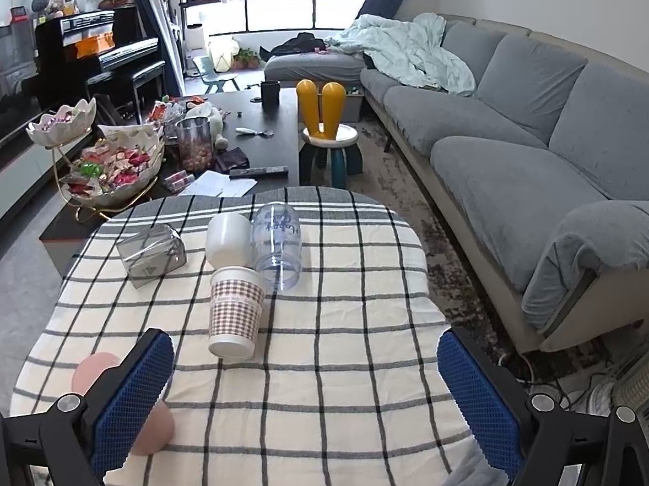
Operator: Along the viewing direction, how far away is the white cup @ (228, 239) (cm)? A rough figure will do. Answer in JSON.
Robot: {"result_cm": 45}
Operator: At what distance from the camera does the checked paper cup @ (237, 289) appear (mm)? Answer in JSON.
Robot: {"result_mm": 373}
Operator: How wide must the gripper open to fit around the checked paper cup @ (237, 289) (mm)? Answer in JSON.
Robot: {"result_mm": 57}
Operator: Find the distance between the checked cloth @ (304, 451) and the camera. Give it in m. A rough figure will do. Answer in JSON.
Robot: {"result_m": 0.28}
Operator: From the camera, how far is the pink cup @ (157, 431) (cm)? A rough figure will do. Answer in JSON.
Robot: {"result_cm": 27}
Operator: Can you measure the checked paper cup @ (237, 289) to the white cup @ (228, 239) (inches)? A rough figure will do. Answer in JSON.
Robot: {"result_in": 4}
